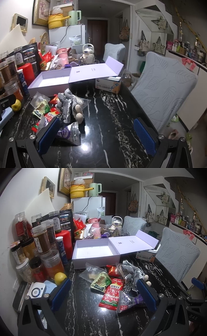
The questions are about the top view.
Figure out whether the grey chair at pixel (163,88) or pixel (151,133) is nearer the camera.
Pixel (151,133), I think.
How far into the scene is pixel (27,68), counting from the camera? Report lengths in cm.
Looks like 34.9 cm.
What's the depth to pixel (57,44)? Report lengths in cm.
Maybe 67.2 cm.
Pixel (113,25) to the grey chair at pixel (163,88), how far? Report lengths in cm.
The distance is about 360.1 cm.
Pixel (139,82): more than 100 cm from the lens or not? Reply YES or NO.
NO
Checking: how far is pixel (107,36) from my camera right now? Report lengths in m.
I'd say 3.654 m.
